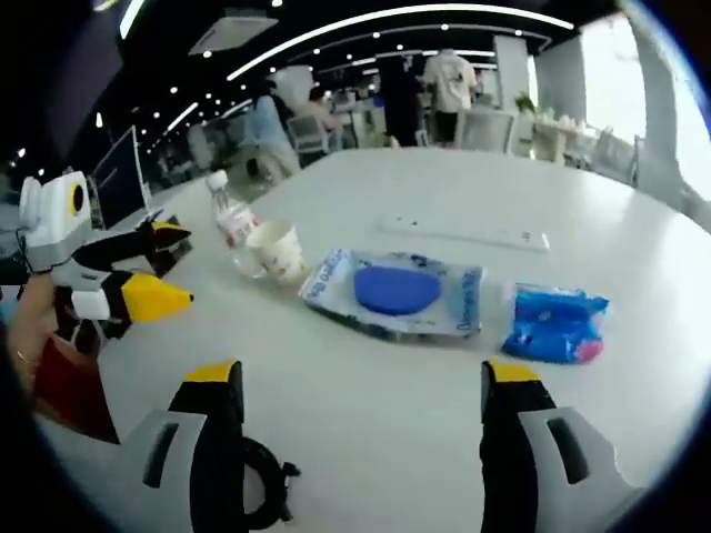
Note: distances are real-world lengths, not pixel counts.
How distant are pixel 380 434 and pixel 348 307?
0.15m

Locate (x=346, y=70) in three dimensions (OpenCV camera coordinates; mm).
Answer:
(-191, -2559, 2379)

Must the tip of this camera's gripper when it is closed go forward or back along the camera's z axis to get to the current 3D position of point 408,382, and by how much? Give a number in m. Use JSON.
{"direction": "forward", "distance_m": 0.063}

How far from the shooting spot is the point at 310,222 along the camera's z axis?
0.47 metres

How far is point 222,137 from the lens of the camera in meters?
3.96

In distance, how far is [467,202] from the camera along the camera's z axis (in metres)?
0.43

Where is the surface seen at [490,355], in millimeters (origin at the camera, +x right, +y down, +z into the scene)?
(126, 91, 191)

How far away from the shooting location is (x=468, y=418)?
5.93 inches

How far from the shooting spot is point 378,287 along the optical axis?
275mm

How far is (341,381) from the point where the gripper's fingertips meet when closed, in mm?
99

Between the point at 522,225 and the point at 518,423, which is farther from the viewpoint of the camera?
the point at 522,225

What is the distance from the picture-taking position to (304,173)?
2.581 feet

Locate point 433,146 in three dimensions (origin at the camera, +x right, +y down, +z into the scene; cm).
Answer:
(78.5, -124.1, 222.1)

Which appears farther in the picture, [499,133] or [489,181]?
[499,133]

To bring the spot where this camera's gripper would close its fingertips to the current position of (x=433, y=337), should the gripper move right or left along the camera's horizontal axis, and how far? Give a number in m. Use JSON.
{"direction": "right", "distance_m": 0.063}

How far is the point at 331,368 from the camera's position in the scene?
0.22 m

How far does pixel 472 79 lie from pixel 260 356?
2778 mm

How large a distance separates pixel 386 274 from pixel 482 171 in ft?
1.60

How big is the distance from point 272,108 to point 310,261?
8.668 feet

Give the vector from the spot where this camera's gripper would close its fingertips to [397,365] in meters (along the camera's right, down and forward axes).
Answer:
(0.024, 0.043, 0.079)

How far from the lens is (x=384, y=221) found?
0.42m

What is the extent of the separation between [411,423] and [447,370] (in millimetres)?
60

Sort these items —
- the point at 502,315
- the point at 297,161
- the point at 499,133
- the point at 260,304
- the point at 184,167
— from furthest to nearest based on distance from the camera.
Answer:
the point at 184,167
the point at 297,161
the point at 499,133
the point at 260,304
the point at 502,315

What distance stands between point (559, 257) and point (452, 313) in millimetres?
219

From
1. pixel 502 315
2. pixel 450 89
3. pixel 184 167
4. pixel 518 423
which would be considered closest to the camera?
pixel 518 423

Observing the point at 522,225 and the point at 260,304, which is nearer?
the point at 260,304

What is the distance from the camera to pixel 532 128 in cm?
288.7
